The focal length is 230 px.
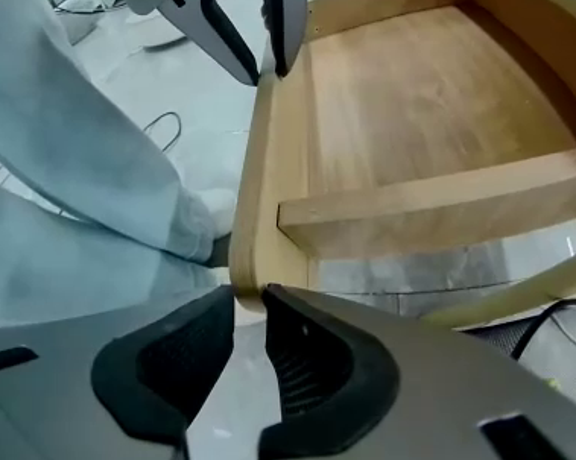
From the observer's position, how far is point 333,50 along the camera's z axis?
258mm

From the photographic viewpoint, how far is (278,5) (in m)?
0.107

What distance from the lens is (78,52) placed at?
3.451 ft

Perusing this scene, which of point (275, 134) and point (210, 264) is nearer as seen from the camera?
point (275, 134)

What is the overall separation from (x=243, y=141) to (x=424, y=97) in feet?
1.586

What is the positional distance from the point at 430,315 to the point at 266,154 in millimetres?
431

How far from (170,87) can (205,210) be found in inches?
25.47

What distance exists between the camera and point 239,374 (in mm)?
389

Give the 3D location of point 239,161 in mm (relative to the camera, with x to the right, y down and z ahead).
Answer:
(-121, -172, 552)

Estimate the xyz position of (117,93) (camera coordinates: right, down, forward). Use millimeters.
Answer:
(-755, -586, 723)

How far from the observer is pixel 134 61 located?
2.689 feet

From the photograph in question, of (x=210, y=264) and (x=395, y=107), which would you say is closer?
(x=395, y=107)

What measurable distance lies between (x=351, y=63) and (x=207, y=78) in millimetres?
692

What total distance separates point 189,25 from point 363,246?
18.8cm

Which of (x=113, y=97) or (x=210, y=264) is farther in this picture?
(x=113, y=97)

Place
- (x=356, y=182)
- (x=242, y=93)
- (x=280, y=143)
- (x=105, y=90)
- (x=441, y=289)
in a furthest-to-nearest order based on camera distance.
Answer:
1. (x=105, y=90)
2. (x=242, y=93)
3. (x=441, y=289)
4. (x=356, y=182)
5. (x=280, y=143)

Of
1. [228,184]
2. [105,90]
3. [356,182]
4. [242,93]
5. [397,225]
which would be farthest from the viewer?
[105,90]

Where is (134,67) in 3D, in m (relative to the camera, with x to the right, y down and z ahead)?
(-0.761, -0.793, 0.794)

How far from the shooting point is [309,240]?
13.9 centimetres

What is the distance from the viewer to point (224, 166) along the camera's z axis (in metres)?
0.548

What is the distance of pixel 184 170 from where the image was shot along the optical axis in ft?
1.807

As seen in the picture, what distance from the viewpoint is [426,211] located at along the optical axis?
117 millimetres

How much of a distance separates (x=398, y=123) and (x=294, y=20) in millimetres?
119
